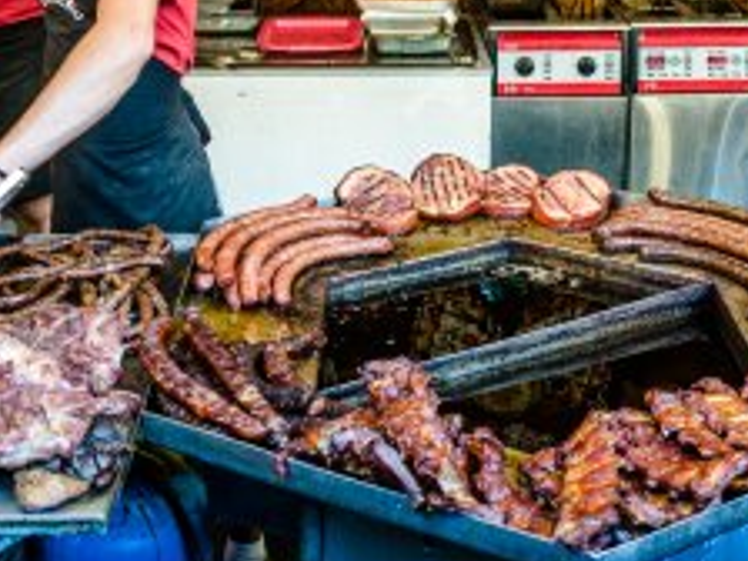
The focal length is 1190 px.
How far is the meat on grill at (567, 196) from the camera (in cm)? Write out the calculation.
Endpoints: (532, 200), (614, 200)
Real span ≈ 28.6 cm
Span in the image = 614 − 532 = 82 px
Depth = focal length × real span ÷ span in the image = 1190 × 28.6 ÷ 82 = 415.0 cm
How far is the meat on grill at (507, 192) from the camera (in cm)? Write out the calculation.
Endpoints: (483, 184), (540, 184)
Real span ≈ 20.4 cm
Span in the image = 540 − 483 = 57 px
Depth = focal length × real span ÷ span in the image = 1190 × 20.4 ÷ 57 = 425.9 cm
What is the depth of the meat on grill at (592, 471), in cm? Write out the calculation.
Endpoints: (599, 410), (584, 548)
Real span ≈ 30.7 cm
Span in the image = √((599 − 584)² + (548 − 410)²) = 139 px
Depth = focal length × real span ÷ span in the image = 1190 × 30.7 ÷ 139 = 262.8 cm
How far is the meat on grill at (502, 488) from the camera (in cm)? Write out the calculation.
Endpoints: (481, 427), (522, 531)
Real span ≈ 24.9 cm
Span in the image = √((522 − 481)² + (531 − 427)²) = 112 px
Depth = focal length × real span ÷ span in the image = 1190 × 24.9 ÷ 112 = 264.6 cm
